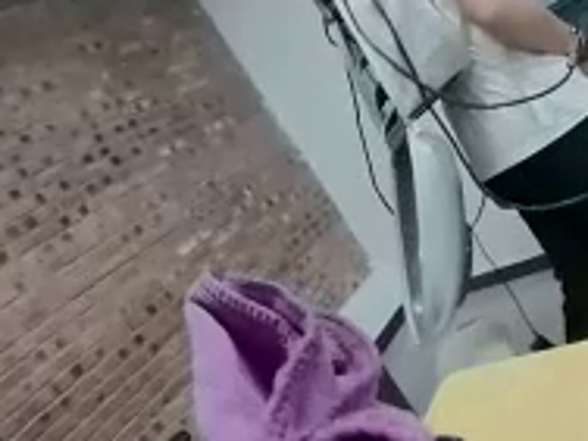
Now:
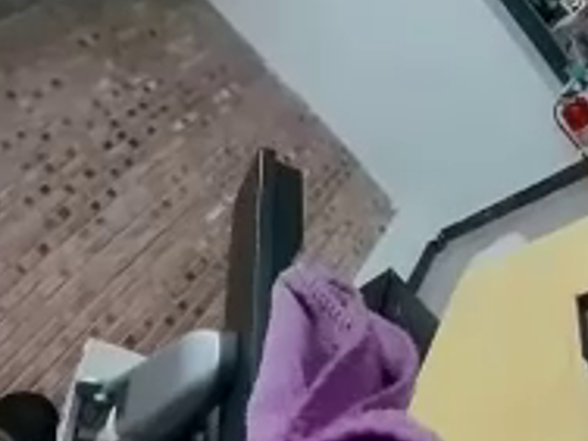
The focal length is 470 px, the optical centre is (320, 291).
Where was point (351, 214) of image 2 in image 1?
[326, 266]
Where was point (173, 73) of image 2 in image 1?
[169, 95]
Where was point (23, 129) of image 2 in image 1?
[4, 127]
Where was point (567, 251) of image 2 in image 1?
[579, 373]
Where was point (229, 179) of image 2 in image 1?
[208, 214]
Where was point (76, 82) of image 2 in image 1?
[68, 88]
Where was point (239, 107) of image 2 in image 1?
[229, 141]
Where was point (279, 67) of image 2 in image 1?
[277, 108]
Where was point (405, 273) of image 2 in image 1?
[371, 335]
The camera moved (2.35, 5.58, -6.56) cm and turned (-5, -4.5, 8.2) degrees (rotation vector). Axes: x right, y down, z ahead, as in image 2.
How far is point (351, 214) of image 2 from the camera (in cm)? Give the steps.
In image 1: (326, 266)
Lens distortion: small
Corrected for the turn = (326, 266) rotated by (5, 4.5, -8.2) degrees = (357, 221)
Shift in y = 221 − 214 = 7 px, too small to triangulate
Depth by eye ≈ 240.0 cm
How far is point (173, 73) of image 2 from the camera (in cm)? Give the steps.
In image 1: (169, 95)
Lens distortion: too large to triangulate
Depth by eye ≈ 202.0 cm
